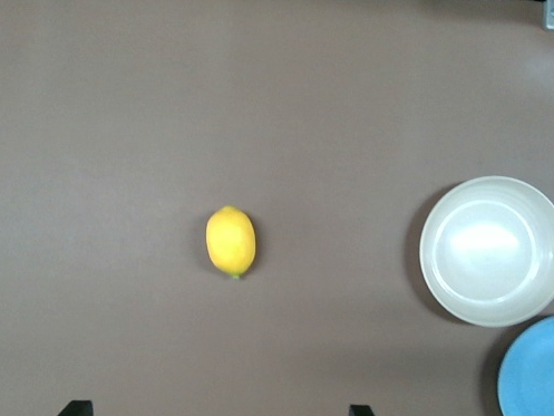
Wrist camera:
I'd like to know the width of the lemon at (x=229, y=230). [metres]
Maybe 0.060 m.
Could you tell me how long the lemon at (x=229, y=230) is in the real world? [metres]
0.089 m end to end.
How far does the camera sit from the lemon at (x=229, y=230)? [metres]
Roughly 0.528 m.
